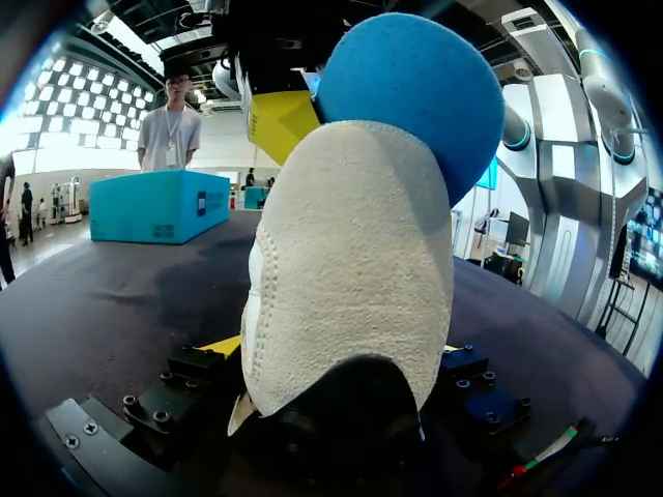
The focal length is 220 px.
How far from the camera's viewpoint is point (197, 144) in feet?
3.391

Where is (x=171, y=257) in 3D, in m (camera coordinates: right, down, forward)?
(-0.248, 0.006, 0.279)

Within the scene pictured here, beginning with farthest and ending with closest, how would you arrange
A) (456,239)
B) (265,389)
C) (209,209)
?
(456,239)
(209,209)
(265,389)

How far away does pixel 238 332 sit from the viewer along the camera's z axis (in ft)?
0.497

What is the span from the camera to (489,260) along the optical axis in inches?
79.48

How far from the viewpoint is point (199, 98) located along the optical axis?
434.9 centimetres

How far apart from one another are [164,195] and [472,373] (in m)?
0.459

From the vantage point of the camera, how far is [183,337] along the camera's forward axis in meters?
0.130

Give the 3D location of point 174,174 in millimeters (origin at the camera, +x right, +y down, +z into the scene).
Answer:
(-275, -141, 299)

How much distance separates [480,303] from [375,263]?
0.280 m

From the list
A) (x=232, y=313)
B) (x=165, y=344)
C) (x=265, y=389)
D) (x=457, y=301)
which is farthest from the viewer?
(x=457, y=301)

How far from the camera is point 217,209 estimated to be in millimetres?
543

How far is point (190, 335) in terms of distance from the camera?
0.133 metres

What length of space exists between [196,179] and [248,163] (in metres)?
6.269

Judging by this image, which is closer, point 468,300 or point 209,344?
point 209,344

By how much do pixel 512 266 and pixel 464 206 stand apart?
1.387 m

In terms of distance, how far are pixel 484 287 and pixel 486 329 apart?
0.541 ft

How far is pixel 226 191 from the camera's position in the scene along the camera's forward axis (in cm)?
61.3

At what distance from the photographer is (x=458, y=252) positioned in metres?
2.979

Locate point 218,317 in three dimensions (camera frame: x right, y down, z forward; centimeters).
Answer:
(-9.6, 5.5, 16.6)

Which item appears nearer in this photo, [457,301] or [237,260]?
[457,301]

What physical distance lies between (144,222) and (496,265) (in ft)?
9.006

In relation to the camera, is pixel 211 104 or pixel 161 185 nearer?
pixel 161 185
